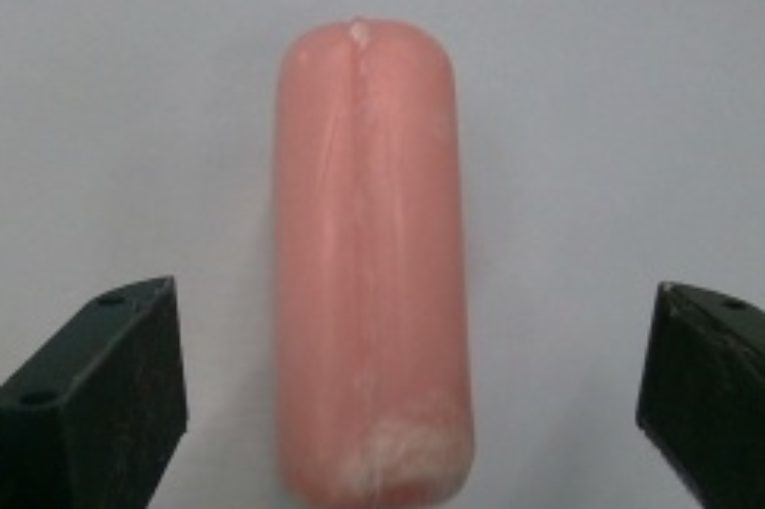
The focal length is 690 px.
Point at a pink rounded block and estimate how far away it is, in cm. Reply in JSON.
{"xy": [371, 311], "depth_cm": 10.0}
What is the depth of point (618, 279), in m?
0.164
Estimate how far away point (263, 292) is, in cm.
15.3
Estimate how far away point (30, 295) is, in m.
0.146
